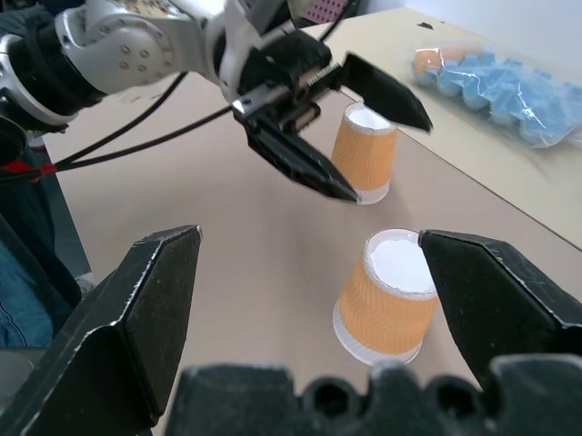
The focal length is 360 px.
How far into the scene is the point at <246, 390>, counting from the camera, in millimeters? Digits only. 47
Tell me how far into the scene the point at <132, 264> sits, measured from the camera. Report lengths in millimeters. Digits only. 69
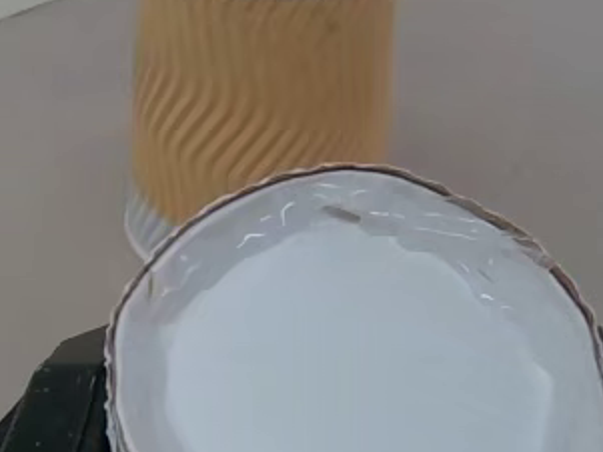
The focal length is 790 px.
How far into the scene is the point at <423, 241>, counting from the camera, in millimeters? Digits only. 88
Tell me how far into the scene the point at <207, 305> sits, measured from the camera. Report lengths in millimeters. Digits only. 81
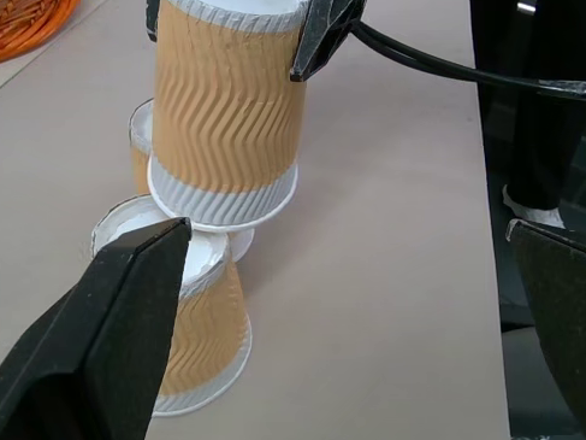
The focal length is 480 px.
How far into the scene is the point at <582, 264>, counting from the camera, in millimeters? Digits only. 75
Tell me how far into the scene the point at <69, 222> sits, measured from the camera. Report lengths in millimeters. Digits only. 292
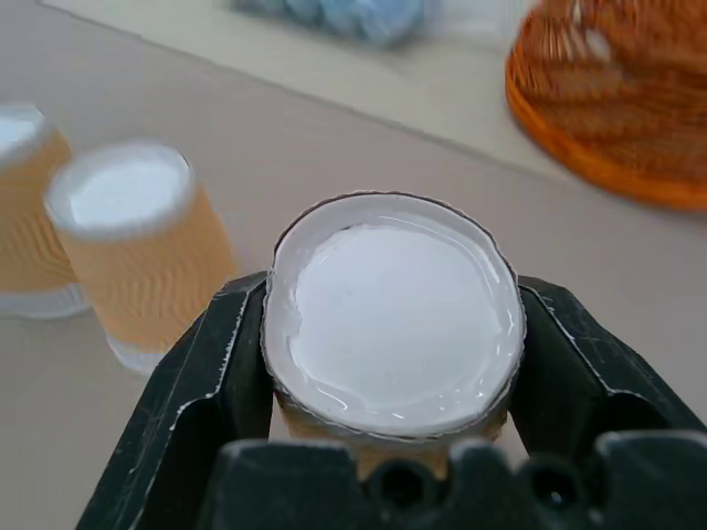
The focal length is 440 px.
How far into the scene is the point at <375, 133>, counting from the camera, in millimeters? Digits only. 330
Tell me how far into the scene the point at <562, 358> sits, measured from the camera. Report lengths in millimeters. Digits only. 67
